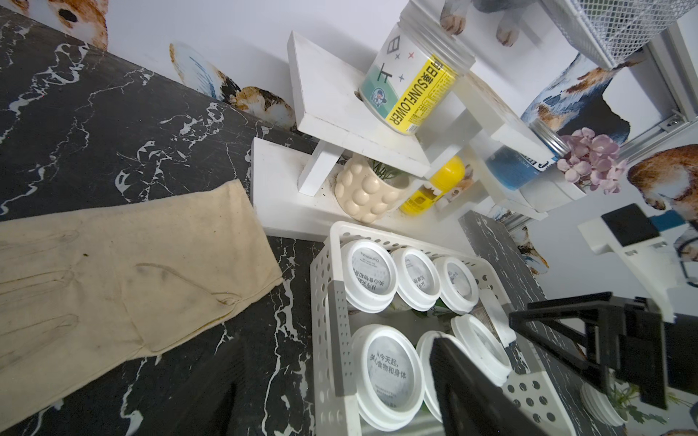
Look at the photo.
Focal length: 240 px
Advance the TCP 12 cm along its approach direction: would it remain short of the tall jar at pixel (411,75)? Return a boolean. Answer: True
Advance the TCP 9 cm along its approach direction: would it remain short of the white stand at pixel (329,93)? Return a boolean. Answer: True
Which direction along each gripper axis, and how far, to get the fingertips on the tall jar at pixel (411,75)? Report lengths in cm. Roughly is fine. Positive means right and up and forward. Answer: [6, 9, 20]
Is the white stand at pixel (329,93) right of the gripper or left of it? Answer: left
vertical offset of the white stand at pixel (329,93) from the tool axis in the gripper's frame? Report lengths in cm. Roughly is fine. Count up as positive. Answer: 8
